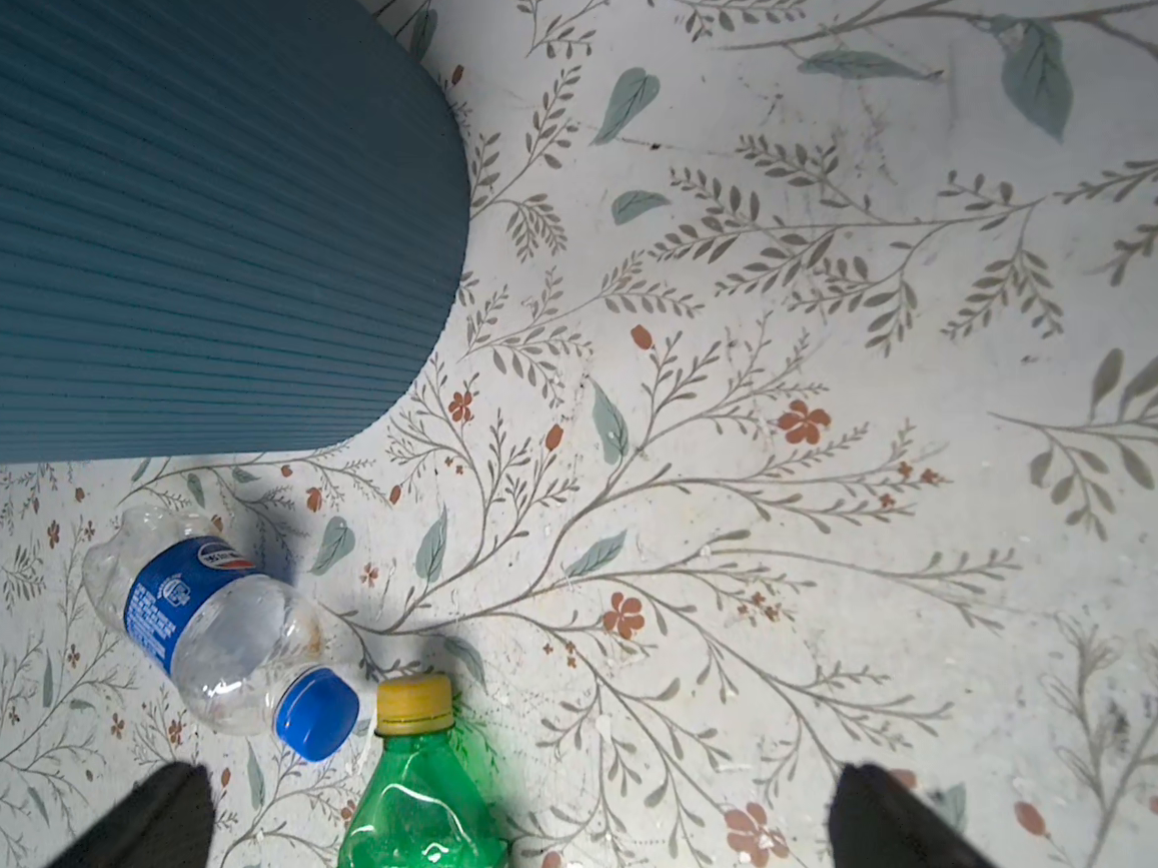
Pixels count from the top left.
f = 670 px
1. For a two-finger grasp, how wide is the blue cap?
~30 millimetres
